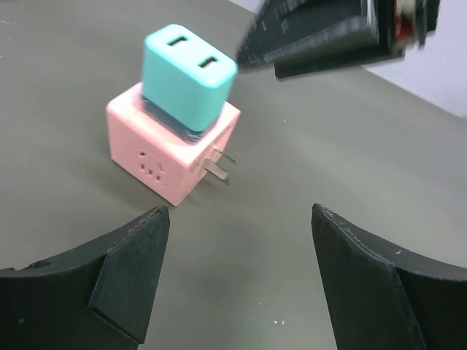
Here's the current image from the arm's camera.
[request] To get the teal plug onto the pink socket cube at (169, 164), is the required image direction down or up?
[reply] down
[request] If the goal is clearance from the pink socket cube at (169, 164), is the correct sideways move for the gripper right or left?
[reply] right
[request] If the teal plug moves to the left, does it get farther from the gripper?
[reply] yes
